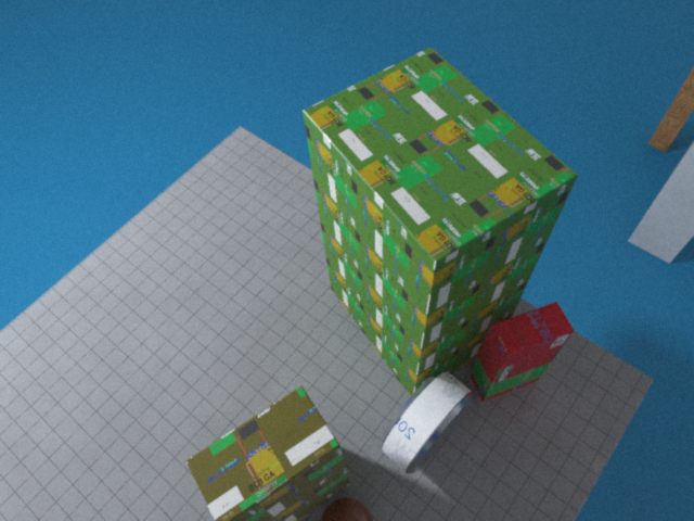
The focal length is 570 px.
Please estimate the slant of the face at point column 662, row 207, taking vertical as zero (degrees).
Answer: 0
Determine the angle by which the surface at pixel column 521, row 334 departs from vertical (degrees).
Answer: 90
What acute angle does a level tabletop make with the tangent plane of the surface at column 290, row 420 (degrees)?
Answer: 0
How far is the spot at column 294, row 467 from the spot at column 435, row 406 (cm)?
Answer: 12.8
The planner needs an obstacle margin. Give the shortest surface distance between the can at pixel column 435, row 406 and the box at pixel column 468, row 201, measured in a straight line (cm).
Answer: 0.4
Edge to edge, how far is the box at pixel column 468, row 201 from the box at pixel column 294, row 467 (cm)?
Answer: 8.8
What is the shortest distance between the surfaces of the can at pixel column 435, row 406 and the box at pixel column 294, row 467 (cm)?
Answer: 3.3
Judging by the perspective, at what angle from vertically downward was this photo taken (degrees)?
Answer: 31
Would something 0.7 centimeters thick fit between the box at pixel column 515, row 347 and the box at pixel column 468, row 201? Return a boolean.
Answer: True
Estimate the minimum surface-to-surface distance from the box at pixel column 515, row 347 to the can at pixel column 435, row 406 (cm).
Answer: 1.7
